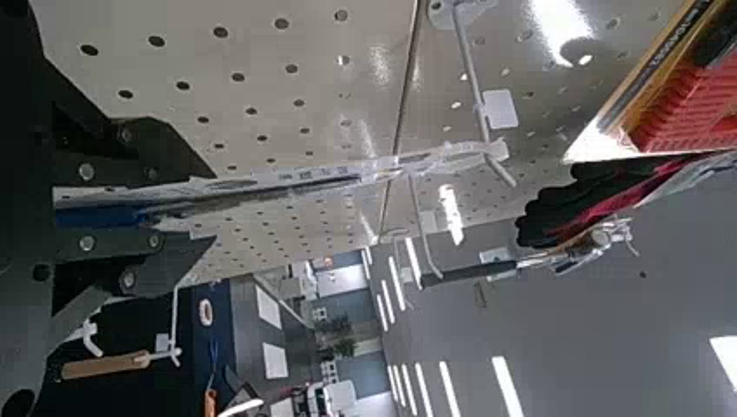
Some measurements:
Point to a card. -> (348,174)
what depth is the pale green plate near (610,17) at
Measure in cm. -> pale green plate not visible
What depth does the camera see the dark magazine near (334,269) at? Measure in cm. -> not found
